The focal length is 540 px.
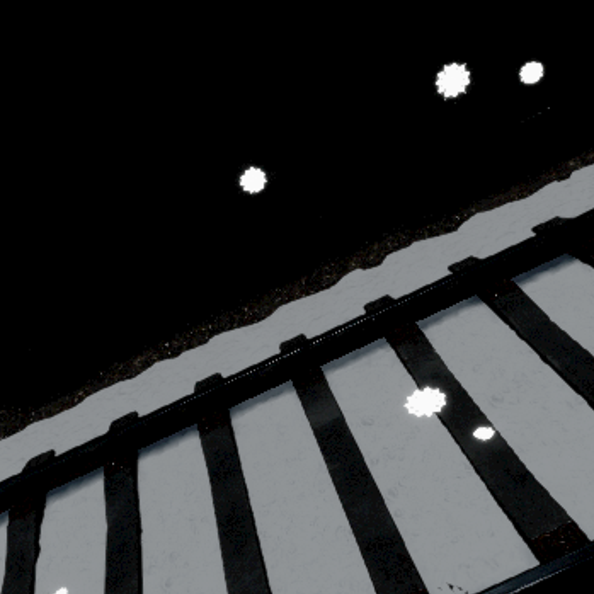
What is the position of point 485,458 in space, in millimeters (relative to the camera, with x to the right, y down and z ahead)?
(1055, 915, 3005)

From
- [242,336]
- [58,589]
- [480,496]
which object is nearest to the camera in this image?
[480,496]

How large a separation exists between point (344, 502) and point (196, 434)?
4.56 feet

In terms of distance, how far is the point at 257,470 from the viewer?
3534mm

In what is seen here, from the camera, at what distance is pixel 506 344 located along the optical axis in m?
3.69

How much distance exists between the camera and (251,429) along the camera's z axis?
3.83 metres

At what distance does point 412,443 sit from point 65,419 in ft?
10.6

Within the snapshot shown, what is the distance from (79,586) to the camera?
3.30 meters

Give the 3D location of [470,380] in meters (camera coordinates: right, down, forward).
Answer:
(1.14, 0.56, 3.56)

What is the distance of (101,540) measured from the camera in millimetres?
3505

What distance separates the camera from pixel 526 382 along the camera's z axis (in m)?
3.39

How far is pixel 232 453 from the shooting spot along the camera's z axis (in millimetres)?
3657

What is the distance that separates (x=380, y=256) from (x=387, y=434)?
2.23 metres

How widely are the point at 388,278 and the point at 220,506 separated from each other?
2.49 metres

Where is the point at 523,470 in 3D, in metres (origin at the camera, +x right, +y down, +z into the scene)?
(1.21, 0.94, 2.88)

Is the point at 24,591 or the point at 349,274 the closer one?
the point at 24,591

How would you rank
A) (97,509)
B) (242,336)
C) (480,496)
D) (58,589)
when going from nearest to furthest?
(480,496), (58,589), (97,509), (242,336)

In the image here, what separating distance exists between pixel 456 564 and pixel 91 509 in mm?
2518

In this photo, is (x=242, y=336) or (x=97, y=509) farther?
(x=242, y=336)

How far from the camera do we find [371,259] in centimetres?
526

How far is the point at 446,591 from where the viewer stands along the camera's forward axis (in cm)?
254

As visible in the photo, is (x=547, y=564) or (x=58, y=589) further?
(x=58, y=589)

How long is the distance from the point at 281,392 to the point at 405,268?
1.68 m
